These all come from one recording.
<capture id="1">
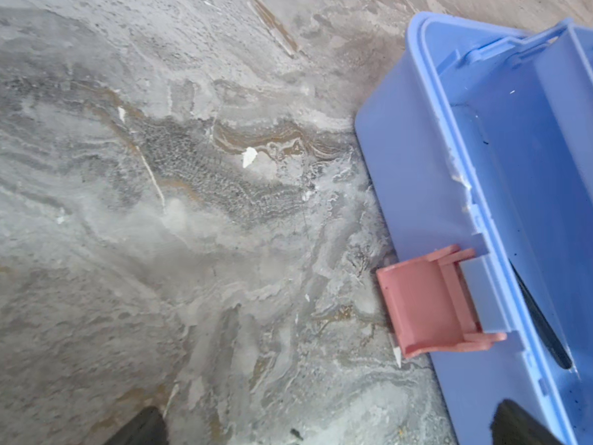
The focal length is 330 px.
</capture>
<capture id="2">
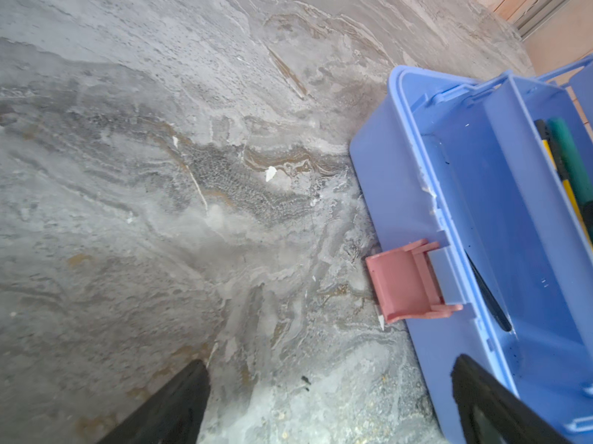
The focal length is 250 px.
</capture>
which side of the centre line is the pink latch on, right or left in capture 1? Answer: right
